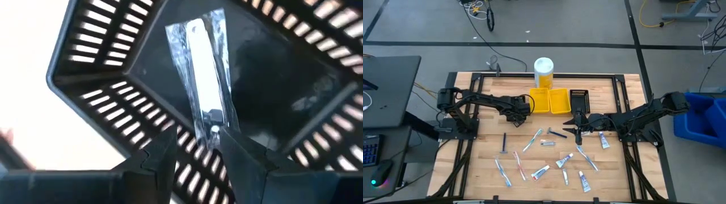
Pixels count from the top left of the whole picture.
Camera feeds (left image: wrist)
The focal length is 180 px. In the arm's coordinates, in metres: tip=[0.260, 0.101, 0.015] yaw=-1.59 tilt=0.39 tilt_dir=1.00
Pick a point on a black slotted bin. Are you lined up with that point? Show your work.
Black slotted bin: at (113, 85)
Spot straight below the gripper: (204, 129)
Gap right in the picture ~ -0.066 m
Gap up in the picture ~ 0.029 m
Picture right, in the arm's axes = (cos(yaw), sin(yaw)) = (cos(-1.59), sin(-1.59)) = (-0.019, -1.000)
Picture up, in the arm's axes = (-sin(yaw), cos(yaw)) = (1.000, -0.019)
Move = gap right * picture right + gap up * picture up = -0.066 * (-0.019, -1.000) + 0.029 * (1.000, -0.019) = (0.030, 0.065) m
Goal = tip + move = (0.260, 0.101) + (0.030, 0.065) = (0.290, 0.166) m
Length of the move = sqrt(0.030**2 + 0.065**2) = 0.072 m
Lined up (within 0.02 m)? 0.072 >= 0.02, so no
